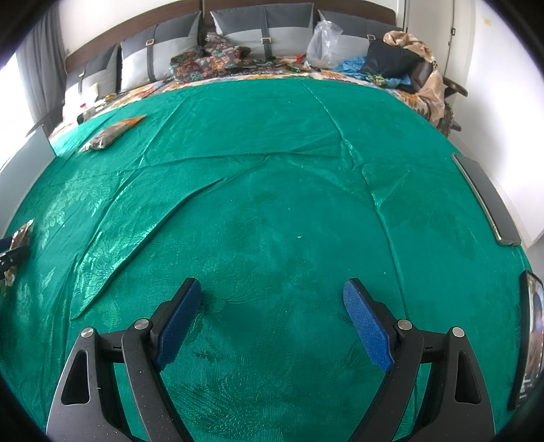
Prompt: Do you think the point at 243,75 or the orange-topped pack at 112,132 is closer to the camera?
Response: the orange-topped pack at 112,132

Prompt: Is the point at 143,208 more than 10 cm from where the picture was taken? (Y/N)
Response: Y

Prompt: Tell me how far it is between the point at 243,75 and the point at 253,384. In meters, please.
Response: 0.926 m

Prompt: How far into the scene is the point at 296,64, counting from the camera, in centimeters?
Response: 75.4 cm

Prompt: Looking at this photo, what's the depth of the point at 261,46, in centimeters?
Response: 79.2 cm

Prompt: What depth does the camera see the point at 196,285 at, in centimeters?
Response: 10.5 cm

